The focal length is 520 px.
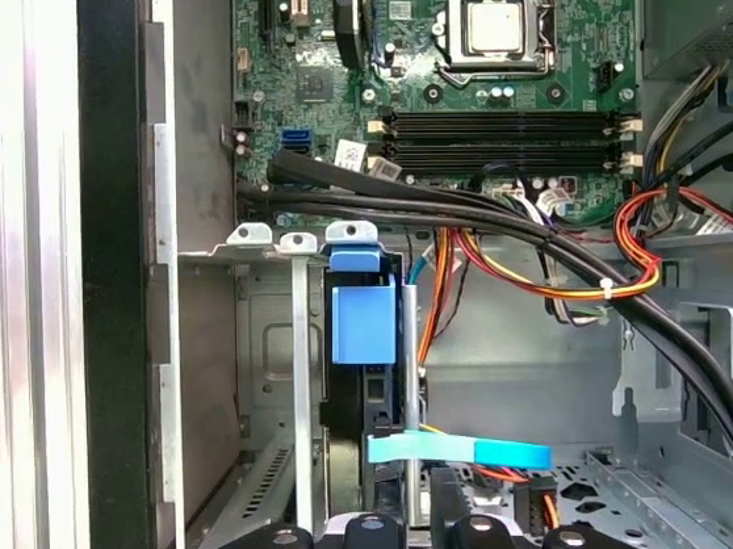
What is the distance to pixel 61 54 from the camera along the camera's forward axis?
0.337m

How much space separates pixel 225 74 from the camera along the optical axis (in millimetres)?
305

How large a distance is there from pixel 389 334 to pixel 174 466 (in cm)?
8.1

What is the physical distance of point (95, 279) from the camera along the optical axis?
16.0cm

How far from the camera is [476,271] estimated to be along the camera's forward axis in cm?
33.1

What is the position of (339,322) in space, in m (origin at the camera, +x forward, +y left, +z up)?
(0.174, 0.009, -0.016)

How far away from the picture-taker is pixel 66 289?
1.102ft

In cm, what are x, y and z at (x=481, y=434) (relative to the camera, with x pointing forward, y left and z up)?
(32.8, -7.4, -10.2)

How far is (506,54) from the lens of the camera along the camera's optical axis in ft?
1.012

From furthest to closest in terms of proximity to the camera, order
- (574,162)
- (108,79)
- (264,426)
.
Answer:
(264,426)
(574,162)
(108,79)

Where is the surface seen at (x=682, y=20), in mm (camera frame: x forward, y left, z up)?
(278, -173, 140)

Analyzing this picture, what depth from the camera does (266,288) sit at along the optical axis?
0.329m

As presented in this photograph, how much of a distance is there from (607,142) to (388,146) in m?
0.133

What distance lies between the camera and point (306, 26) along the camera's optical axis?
0.315m

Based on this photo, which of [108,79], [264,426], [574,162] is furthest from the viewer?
[264,426]

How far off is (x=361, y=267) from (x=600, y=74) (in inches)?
8.88

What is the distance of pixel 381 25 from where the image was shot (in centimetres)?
31.5

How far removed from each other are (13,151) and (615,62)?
37.7cm

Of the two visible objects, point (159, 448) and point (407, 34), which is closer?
point (159, 448)

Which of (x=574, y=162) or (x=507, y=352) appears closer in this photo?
(x=574, y=162)

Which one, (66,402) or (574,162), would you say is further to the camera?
(66,402)

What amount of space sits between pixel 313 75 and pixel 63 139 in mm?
165
